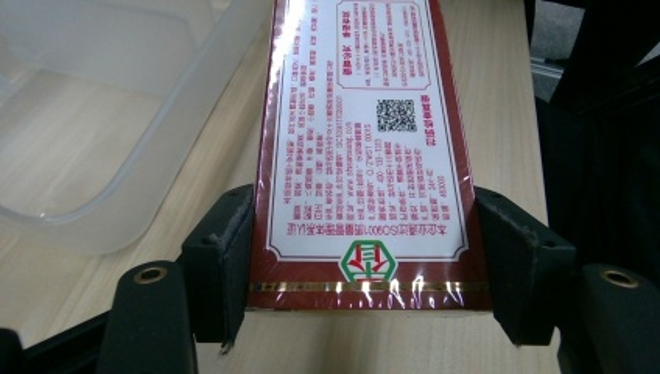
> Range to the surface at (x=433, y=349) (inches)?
6.0 inches
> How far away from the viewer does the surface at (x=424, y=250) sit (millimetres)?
75 millimetres
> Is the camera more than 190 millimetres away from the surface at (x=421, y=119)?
No
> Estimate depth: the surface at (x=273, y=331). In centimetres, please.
15.3 centimetres
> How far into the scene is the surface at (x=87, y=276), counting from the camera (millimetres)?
159 millimetres
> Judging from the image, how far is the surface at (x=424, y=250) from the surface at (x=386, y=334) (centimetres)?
9.7 centimetres
